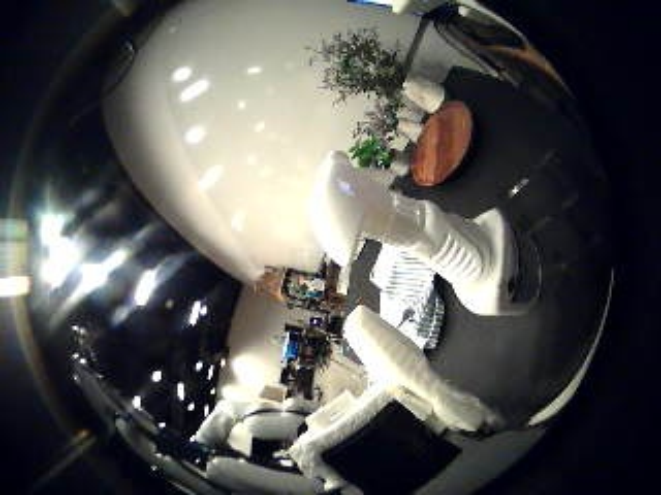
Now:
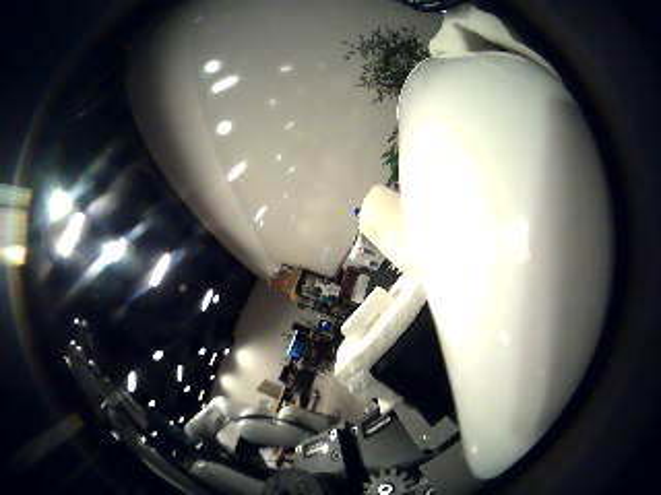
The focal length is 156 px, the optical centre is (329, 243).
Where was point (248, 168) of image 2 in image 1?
[222, 173]
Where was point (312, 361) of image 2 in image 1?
[309, 359]
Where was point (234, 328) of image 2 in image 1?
[227, 338]
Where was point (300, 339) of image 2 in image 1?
[294, 339]
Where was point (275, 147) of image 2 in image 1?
[247, 149]
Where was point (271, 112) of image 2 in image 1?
[241, 115]
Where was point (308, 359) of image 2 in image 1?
[305, 358]
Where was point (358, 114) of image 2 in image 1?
[324, 112]
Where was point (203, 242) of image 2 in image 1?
[185, 255]
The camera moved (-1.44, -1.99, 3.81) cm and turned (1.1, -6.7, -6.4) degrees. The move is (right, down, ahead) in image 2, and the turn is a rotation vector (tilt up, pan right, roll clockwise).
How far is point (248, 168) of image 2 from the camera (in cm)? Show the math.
Match in image 1: (222, 173)
Lens distortion: too large to triangulate
Estimated depth ~ 102.9 cm
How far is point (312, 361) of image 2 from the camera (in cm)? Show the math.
Match in image 1: (309, 359)
Lens distortion: too large to triangulate
Estimated depth ~ 396.2 cm
